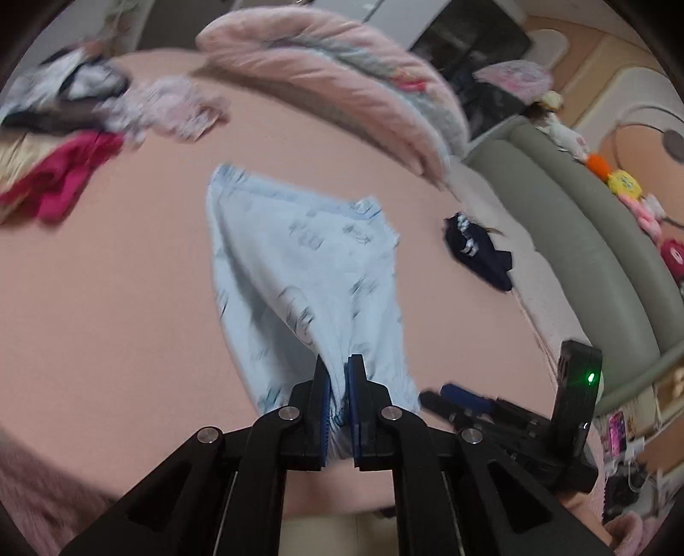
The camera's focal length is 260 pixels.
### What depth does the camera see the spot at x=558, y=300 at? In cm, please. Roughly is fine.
Approx. 64 centimetres

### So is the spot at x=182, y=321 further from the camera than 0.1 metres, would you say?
Yes

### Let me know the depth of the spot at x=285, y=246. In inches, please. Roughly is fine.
Approx. 9 inches

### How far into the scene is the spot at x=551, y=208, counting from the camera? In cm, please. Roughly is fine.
Approx. 86 centimetres

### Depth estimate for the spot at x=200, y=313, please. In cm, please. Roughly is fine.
Approx. 19 centimetres

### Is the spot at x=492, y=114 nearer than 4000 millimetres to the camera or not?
Yes

